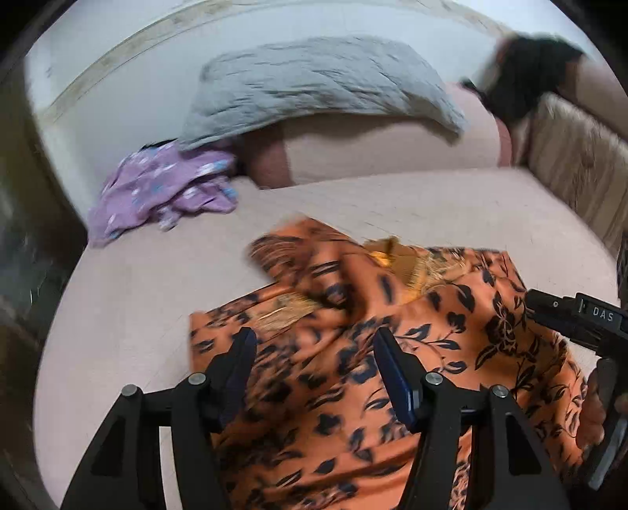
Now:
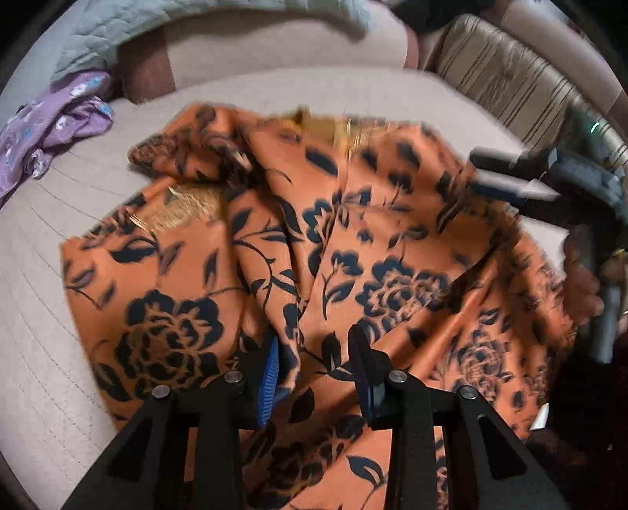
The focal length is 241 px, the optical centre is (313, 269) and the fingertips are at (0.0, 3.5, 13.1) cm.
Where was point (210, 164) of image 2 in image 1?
[316, 289]
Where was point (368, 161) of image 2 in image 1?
[433, 303]
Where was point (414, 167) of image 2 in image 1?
[468, 312]
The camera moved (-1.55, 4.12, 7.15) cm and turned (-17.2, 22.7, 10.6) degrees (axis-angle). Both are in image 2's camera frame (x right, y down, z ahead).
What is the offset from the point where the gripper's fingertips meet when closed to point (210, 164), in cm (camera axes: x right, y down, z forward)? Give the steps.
Match in image 1: (316, 289)
Lens distortion: too large to triangulate
Estimated depth ≈ 18.1 cm
Right of the camera ≈ -9.0 cm
Down from the camera ≈ -9.1 cm
Offset = (right, down, depth) − fingertips = (-9.0, -9.1, 18.1) − (0.0, 3.5, 13.1) = (-9.0, -12.6, 5.0) cm
Would closing now pinch that exact spot? no
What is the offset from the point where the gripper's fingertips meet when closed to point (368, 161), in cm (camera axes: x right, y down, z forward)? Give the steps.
Match in image 1: (433, 303)
Lens distortion: too large to triangulate
Estimated depth ≈ 22.0 cm
Right of the camera ≈ 5.5 cm
Down from the camera ≈ -10.8 cm
Offset = (right, down, depth) − fingertips = (5.5, -10.8, 22.0) − (0.0, 3.5, 13.1) = (5.5, -14.3, 8.9) cm
Would closing now pinch that exact spot? no
